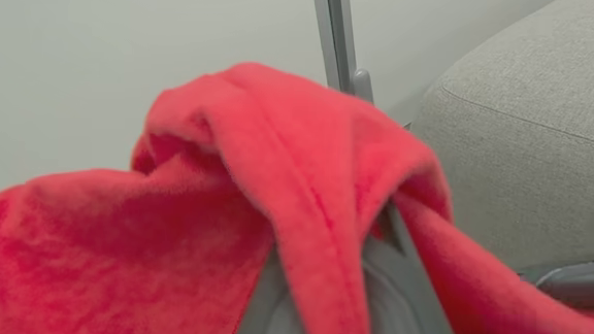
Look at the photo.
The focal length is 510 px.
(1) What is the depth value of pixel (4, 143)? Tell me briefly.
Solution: Along the camera's viewing axis, pixel (4, 143) is 52.6 cm out.
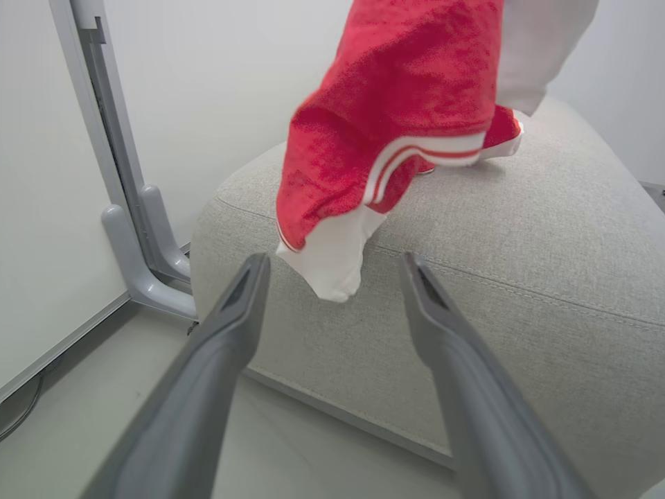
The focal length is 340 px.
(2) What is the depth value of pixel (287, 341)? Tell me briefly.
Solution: Along the camera's viewing axis, pixel (287, 341) is 37.9 cm out.
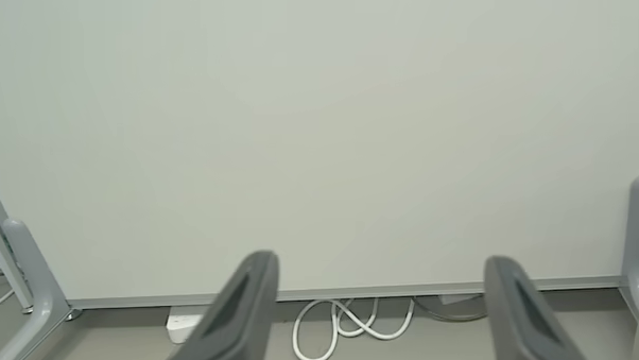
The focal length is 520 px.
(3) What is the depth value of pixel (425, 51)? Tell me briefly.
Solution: Along the camera's viewing axis, pixel (425, 51) is 62.5 cm out.
